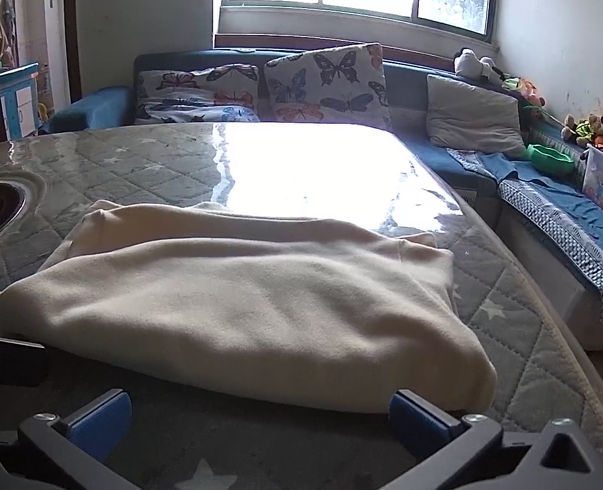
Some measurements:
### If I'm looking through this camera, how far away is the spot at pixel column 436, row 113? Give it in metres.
1.909 metres

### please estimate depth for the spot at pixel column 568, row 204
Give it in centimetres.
135.1 centimetres

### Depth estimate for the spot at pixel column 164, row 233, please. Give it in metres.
0.286 metres

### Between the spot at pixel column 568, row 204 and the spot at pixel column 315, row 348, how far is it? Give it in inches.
62.9 inches

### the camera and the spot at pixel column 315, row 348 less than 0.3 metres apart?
Yes

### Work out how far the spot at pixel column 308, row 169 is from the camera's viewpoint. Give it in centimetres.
43.5 centimetres

